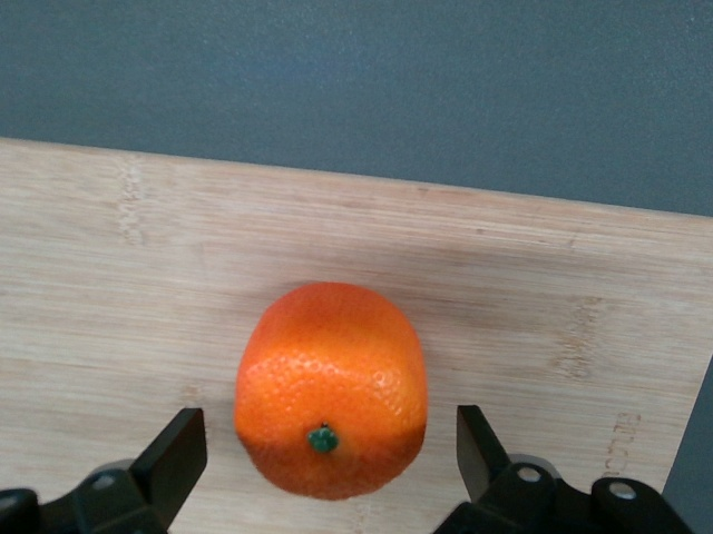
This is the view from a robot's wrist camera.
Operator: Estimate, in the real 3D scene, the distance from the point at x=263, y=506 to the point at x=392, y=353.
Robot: 4.9 inches
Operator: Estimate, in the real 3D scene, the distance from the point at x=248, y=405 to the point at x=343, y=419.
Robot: 1.1 inches
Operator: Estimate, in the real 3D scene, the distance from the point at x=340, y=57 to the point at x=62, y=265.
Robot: 5.4 inches
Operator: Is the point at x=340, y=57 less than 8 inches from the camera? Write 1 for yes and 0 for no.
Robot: 1
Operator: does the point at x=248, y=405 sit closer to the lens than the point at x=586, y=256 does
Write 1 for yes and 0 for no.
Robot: 1
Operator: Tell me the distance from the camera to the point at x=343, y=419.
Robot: 5.0 inches
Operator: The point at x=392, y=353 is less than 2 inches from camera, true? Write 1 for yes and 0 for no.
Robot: 0
